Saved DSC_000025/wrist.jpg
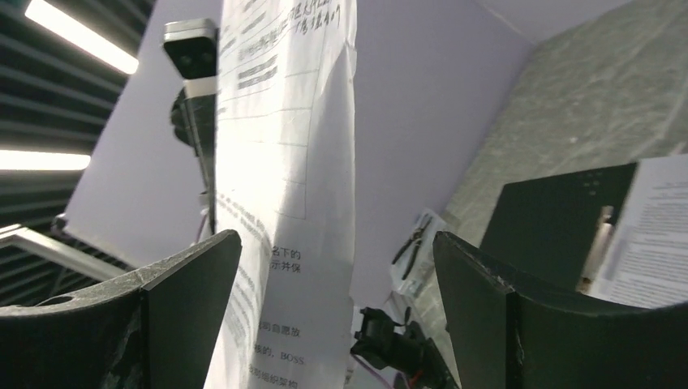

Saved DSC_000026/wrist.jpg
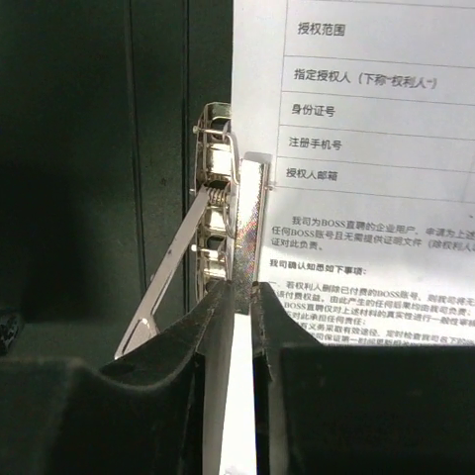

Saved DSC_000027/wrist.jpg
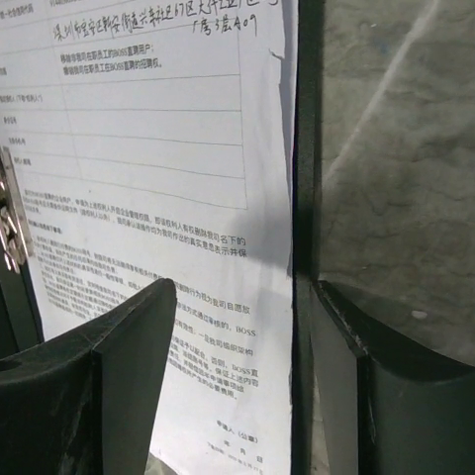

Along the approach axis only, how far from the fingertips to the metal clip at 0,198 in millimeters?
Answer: 112 mm
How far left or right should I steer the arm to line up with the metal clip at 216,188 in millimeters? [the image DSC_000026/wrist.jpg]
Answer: 11 mm to the left
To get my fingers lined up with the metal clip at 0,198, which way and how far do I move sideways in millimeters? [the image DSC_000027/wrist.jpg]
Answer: 161 mm to the left
